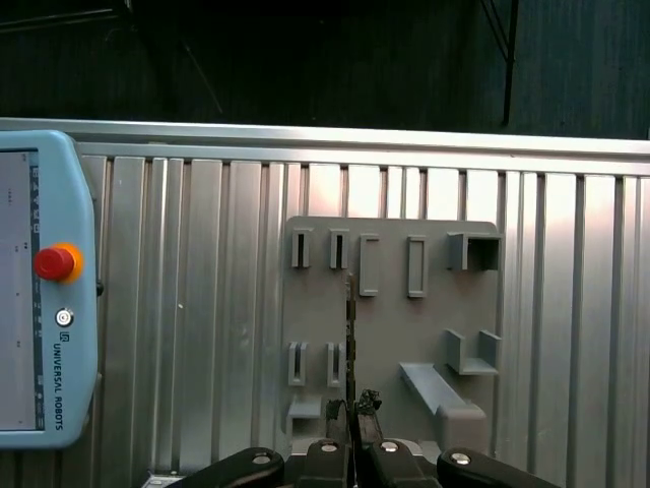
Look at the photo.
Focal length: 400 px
Please estimate how far the pale blue hand controller located at (30, 337) lies from the spot at pixel (42, 247). [centimeters] Digits only.
=> 8.5
Measure the straight-line distance from the red button located at (56, 263) to the spot at pixel (363, 40). [centimeters] Digits only.
=> 116.0
Distance of the pale blue hand controller located at (30, 337) from the lens, in centimeters? Digits only.
=> 36.9
How far off is the spot at pixel (95, 309) from whoever took this picture, in centimeters? Digits only.
=> 36.9
What is the depth value of the spot at pixel (585, 375), in centimeters? Digits only.
=> 39.7
I need to know which is nearer the camera, the spot at pixel (42, 247) or the spot at pixel (363, 40).
=> spot at pixel (42, 247)
